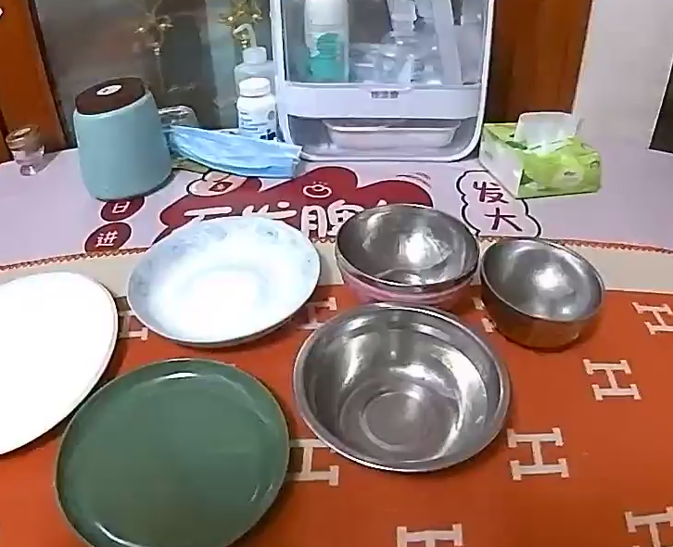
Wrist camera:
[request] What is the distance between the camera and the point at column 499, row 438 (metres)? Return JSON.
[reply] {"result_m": 0.402}
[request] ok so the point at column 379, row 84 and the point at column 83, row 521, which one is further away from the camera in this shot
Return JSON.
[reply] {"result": "point at column 379, row 84"}
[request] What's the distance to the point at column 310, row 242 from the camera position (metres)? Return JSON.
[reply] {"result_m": 0.540}
